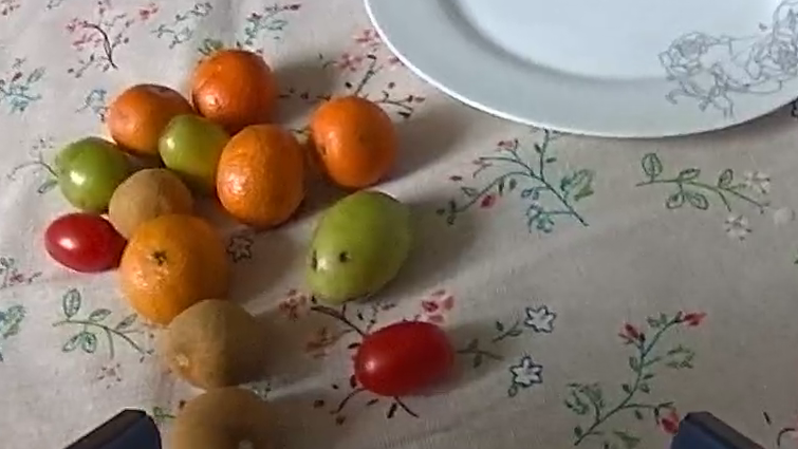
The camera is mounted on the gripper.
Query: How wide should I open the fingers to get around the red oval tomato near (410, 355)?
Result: 2.8cm
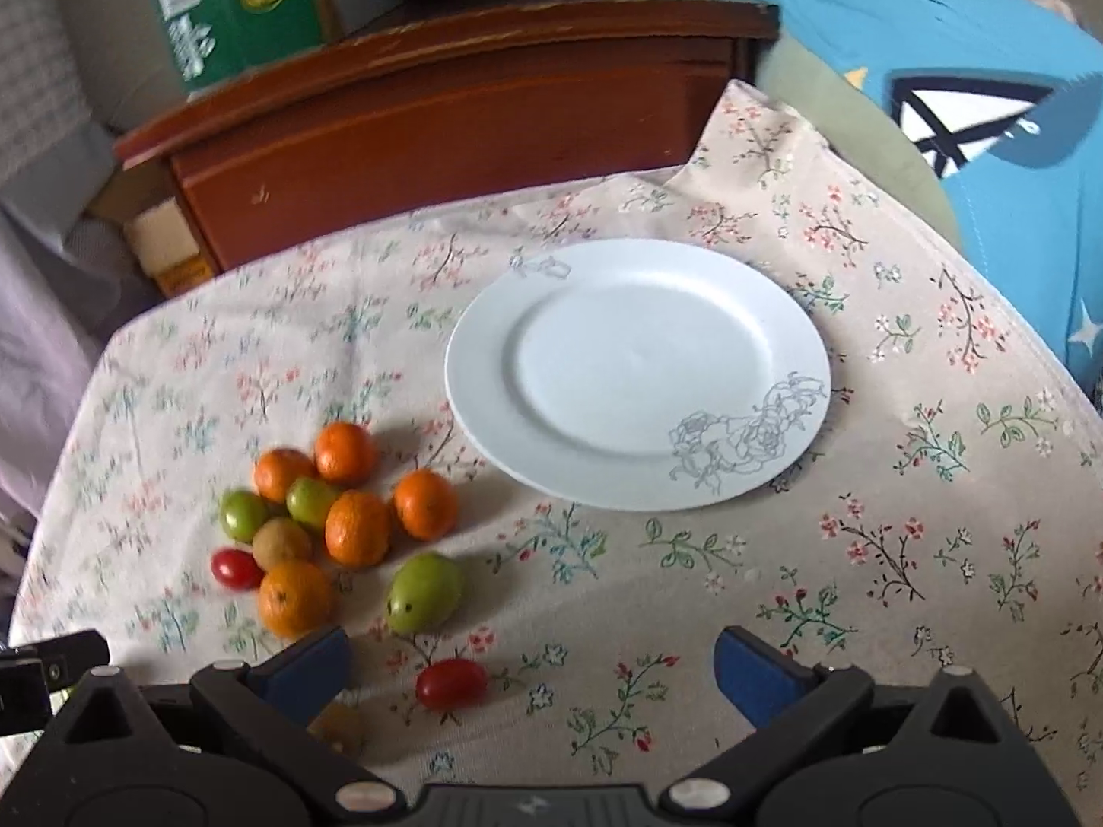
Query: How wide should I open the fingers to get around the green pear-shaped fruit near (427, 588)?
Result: 2.9cm
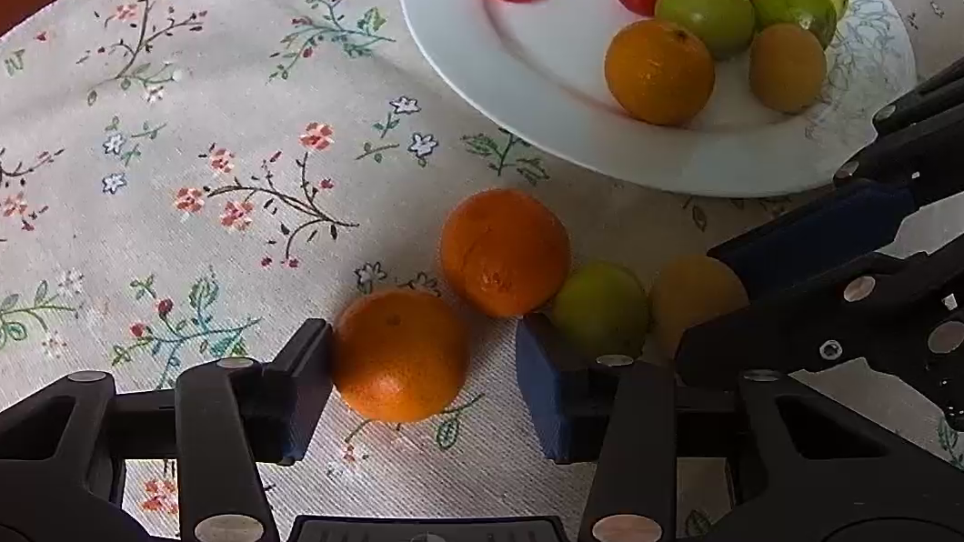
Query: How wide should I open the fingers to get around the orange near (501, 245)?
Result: 3.2cm
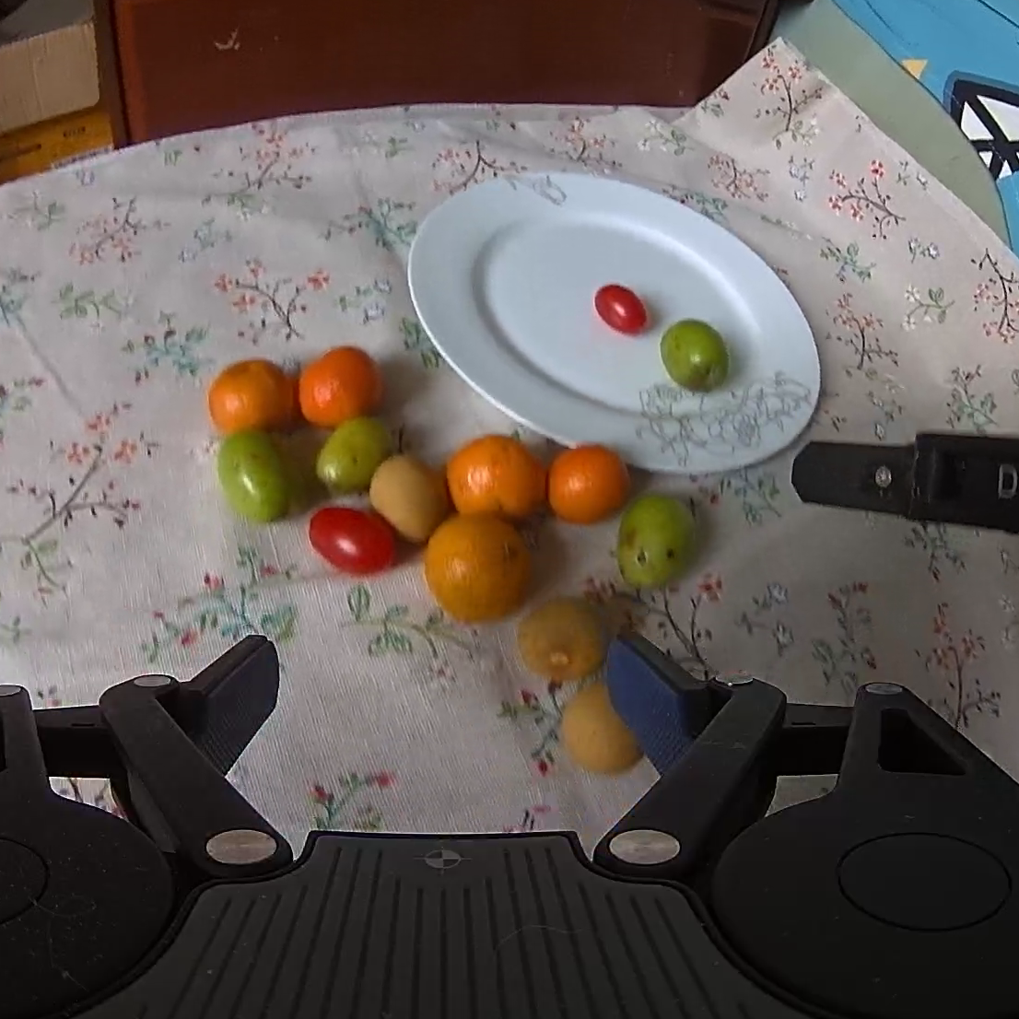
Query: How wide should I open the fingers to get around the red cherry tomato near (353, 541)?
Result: 2.8cm
